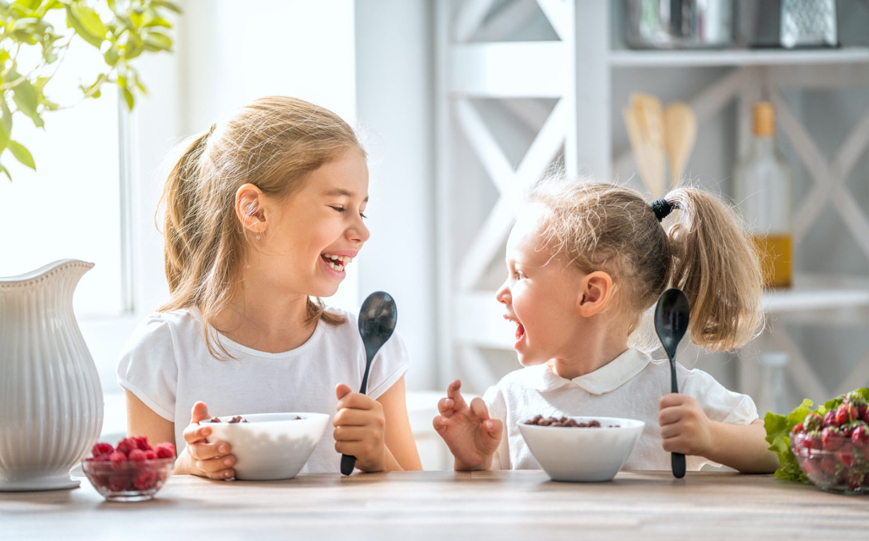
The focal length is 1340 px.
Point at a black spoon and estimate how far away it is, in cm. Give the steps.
Pixel: (670, 340)
Endpoints: (672, 287), (677, 477)
Size in pixels = sqrt((677 - 672)^2 + (477 - 287)^2) = 190 px
Real size: about 20.8 cm
Distance from the camera = focal length * real size / size in pixels = 1340 * 20.8 / 190 = 146.7 cm
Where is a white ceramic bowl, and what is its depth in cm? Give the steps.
Pixel: (583, 448)
Endpoints: (531, 451), (636, 442)
Size in pixels = sqrt((636 - 531)^2 + (451 - 442)^2) = 105 px
Real size: about 11.0 cm
Distance from the camera = focal length * real size / size in pixels = 1340 * 11.0 / 105 = 140.4 cm
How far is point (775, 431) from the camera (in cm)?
146.5
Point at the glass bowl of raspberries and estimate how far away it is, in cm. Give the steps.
Pixel: (128, 469)
Endpoints: (85, 474), (173, 463)
Size in pixels = sqrt((173 - 85)^2 + (474 - 463)^2) = 89 px
Real size: about 9.0 cm
Distance from the camera = focal length * real size / size in pixels = 1340 * 9.0 / 89 = 135.5 cm
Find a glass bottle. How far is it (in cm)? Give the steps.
Pixel: (767, 197)
Endpoints: (757, 103), (777, 286)
Size in pixels = sqrt((777 - 757)^2 + (286 - 103)^2) = 184 px
Real size: about 32.3 cm
Distance from the camera = focal length * real size / size in pixels = 1340 * 32.3 / 184 = 235.2 cm
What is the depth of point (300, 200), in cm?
168.6
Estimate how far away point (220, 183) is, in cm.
172.2
